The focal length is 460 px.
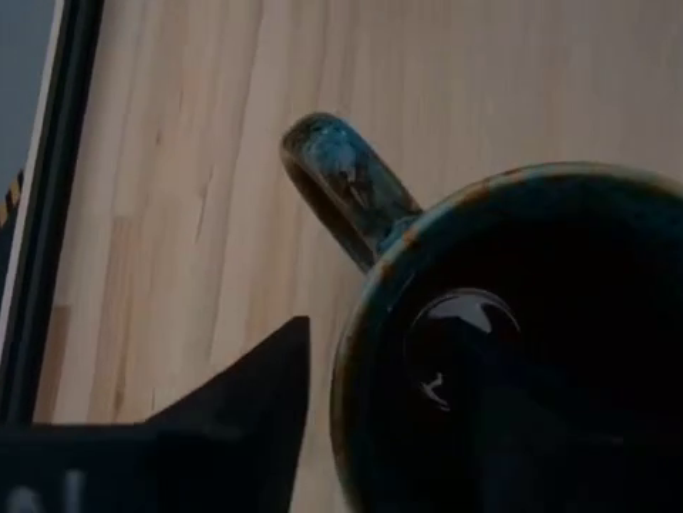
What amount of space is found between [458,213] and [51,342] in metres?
0.366

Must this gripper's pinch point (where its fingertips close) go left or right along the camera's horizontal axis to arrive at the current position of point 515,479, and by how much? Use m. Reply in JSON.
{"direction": "right", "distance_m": 0.018}

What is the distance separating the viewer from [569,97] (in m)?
0.213

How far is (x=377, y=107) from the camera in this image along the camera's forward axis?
0.234 m

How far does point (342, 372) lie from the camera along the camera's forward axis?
9.5 centimetres

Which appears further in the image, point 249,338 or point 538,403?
point 249,338

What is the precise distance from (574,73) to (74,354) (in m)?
0.379

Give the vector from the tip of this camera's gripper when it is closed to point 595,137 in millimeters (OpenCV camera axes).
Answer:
(107, -75, 102)

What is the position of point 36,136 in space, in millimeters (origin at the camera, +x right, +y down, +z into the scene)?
(-239, -94, 359)

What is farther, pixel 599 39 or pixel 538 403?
pixel 599 39

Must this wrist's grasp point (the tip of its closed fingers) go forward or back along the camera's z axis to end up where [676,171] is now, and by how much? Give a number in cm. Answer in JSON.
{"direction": "forward", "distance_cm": 10.0}

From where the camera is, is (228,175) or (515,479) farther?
(228,175)

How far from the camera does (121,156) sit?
1.195ft

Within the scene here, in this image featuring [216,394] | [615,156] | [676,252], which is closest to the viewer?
[216,394]

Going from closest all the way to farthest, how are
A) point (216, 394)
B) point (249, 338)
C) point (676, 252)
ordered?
1. point (216, 394)
2. point (676, 252)
3. point (249, 338)

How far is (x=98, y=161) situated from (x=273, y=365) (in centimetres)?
35.2

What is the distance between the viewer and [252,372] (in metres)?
0.076

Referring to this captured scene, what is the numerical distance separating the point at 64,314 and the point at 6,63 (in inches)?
50.93

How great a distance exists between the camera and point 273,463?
71 mm

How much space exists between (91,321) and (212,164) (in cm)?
15.3

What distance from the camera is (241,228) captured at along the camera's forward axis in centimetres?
35.6

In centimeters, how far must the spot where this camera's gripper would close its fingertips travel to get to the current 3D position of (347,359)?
1.7

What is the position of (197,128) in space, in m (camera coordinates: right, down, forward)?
(-0.114, -0.100, 0.364)

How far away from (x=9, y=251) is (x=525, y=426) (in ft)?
1.317

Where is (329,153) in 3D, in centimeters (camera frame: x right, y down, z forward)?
(-0.3, -2.4, 10.7)

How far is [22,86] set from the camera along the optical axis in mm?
1259

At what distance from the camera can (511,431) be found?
0.073 m
